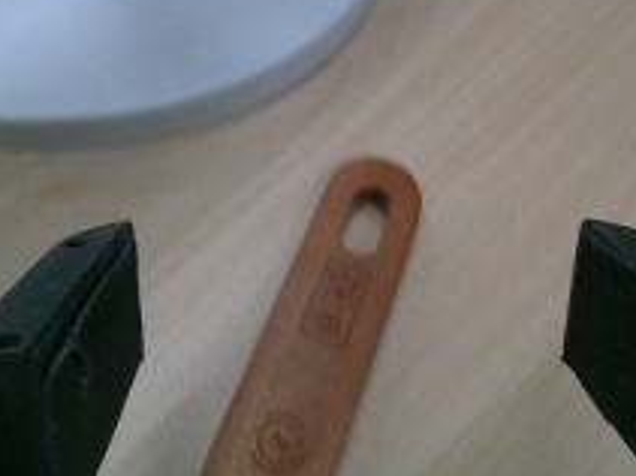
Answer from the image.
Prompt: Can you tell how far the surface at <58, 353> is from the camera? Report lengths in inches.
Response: The surface at <58, 353> sits about 2.8 inches away.

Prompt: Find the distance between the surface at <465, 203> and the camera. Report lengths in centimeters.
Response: 17.4 centimeters, roughly.

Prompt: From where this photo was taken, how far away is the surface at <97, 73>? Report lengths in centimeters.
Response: Roughly 16.4 centimeters.

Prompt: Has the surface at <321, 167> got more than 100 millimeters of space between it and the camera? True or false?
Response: True

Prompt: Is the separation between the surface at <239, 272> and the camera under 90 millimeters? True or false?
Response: False

